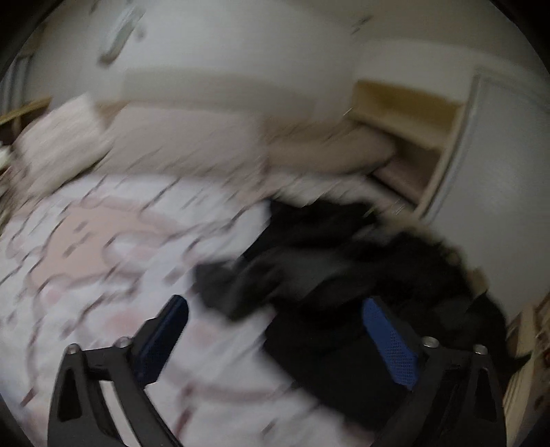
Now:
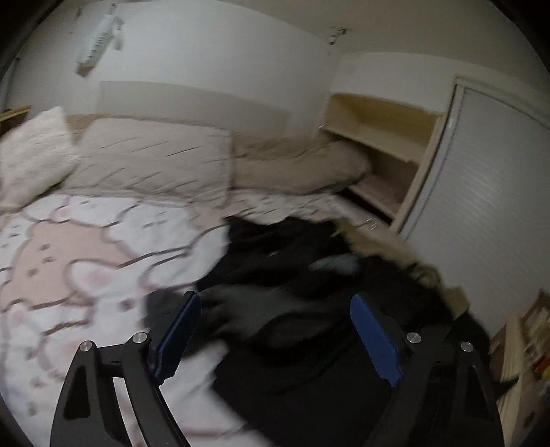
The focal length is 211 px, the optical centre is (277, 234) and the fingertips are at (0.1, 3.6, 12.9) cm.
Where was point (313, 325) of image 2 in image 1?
[356, 288]
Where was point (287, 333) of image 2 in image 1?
[333, 295]
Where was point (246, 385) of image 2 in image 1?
[295, 345]
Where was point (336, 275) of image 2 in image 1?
[374, 246]
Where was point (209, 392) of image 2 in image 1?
[260, 353]
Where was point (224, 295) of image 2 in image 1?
[277, 260]
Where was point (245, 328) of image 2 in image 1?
[298, 290]
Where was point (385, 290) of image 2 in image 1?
[415, 262]
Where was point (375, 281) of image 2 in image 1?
[406, 255]
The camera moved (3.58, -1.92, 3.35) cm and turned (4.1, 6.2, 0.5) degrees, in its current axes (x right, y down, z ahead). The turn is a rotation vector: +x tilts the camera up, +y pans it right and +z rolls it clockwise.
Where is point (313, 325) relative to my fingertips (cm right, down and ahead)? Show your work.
Match in image 1: (356, 288)
Lens distortion: too large to triangulate
Estimated depth ≈ 23.9 cm
Right of the camera ≈ 4.4 cm
Down from the camera ≈ 11.0 cm
From the fingertips = (right, down, depth) − fingertips = (4.4, 11.0, 23.9) − (0.1, 3.6, 12.9) = (4.3, 7.4, 11.0) cm
Would the fingertips close on that exact spot? no
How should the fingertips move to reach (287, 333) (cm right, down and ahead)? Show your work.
Match in image 1: (333, 295)
Lens distortion: too large to triangulate
Estimated depth ≈ 22.9 cm
Right of the camera ≈ 1.2 cm
Down from the camera ≈ 11.6 cm
From the fingertips = (right, down, depth) − fingertips = (1.2, 11.6, 22.9) − (0.1, 3.6, 12.9) = (1.1, 8.0, 10.0) cm
Would the fingertips close on that exact spot? no
